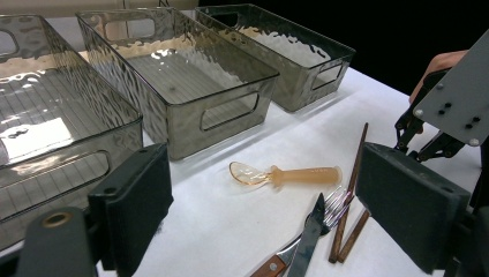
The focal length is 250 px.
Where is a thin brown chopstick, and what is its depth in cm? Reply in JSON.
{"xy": [340, 229], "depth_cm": 23.9}
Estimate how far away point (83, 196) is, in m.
0.206
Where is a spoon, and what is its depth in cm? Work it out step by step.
Location: (318, 176)
Edges: (230, 173), (340, 178)
Span in pixels = √((340 − 230)² + (178 − 173)²) = 110 px
Physical span ≈ 12.4 cm
Depth = focal length × physical span ÷ span in pixels = 250 × 12.4 ÷ 110 = 28.2 cm
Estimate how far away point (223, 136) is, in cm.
30.4
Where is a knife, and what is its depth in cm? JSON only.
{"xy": [311, 233], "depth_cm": 23.1}
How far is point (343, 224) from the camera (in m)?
0.245
